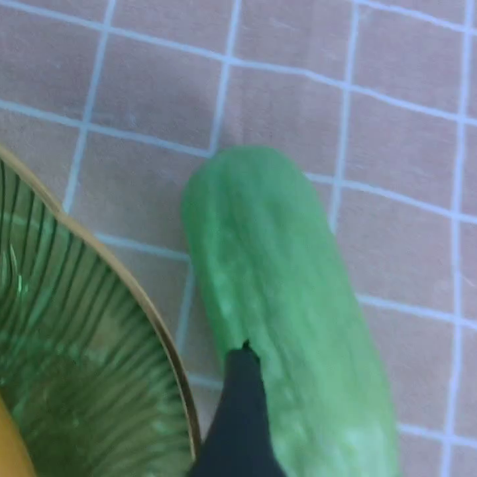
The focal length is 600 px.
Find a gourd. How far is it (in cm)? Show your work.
Location: (285, 299)
Edge pixels: (217, 348), (355, 296)
Size in the image = √((355 − 217)² + (348 − 296)²) = 147 px
Physical size ≈ 4.4 cm
Distance = focal length × physical size / size in the image = 600 × 4.4 / 147 = 18.0 cm
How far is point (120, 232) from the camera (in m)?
0.214
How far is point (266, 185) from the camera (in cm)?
18.3
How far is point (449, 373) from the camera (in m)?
0.212
